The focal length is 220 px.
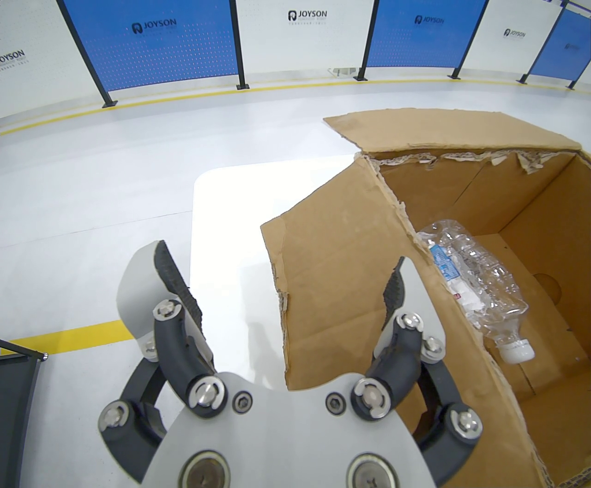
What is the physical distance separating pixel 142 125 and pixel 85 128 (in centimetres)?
52.8

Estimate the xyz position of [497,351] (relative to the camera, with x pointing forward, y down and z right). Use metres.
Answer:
(0.246, 0.122, 0.252)

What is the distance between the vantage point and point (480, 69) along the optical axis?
2.743 m

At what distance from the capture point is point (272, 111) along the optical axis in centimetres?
197.6

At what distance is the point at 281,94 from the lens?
219.3 cm

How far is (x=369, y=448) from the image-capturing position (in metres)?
0.050

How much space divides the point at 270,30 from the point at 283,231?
271.3 centimetres

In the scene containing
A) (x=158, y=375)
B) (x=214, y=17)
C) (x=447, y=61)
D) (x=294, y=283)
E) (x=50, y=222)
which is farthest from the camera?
(x=447, y=61)

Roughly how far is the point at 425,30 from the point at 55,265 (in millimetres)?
3923

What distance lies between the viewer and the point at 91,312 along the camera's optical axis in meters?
0.921

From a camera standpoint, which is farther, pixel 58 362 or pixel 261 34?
pixel 261 34

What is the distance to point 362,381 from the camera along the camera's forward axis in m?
0.060

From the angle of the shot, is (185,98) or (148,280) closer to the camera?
(148,280)

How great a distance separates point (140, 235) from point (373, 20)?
2.991 meters

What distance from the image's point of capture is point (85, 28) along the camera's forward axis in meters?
1.584

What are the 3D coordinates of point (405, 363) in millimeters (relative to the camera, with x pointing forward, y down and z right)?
(69, 37, 38)

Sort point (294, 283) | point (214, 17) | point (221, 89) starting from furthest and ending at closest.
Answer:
1. point (221, 89)
2. point (214, 17)
3. point (294, 283)

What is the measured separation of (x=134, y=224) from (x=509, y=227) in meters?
1.488

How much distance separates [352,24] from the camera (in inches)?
82.58

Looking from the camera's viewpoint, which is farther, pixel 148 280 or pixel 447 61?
pixel 447 61

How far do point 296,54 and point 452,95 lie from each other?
1829 mm

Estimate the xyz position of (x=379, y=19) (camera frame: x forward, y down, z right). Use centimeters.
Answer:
(210.6, -237.6, 96.0)

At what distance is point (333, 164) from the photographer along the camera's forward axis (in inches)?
17.87
